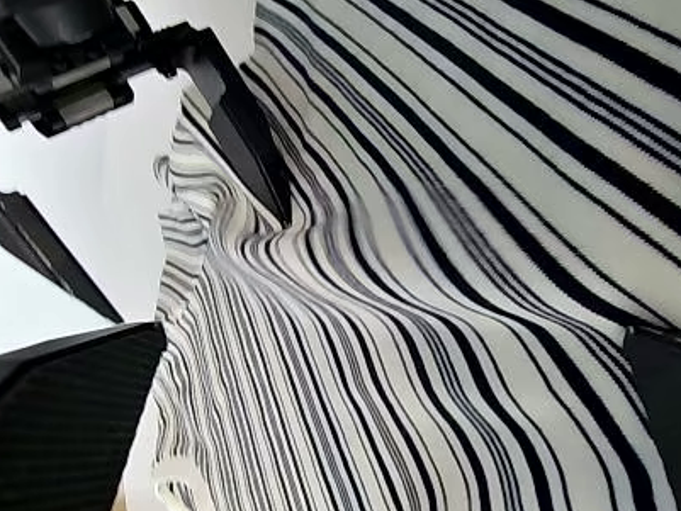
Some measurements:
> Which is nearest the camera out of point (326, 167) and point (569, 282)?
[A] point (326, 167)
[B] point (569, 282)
[B]
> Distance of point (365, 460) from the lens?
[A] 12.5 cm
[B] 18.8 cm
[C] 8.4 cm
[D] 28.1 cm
[B]
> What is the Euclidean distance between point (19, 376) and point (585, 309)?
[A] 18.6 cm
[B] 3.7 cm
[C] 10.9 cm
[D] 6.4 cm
[C]
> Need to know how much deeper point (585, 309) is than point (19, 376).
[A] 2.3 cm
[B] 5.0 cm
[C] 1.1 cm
[B]
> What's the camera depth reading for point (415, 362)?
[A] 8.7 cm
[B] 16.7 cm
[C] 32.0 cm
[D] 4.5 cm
[B]
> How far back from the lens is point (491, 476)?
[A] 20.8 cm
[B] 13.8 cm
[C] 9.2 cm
[B]
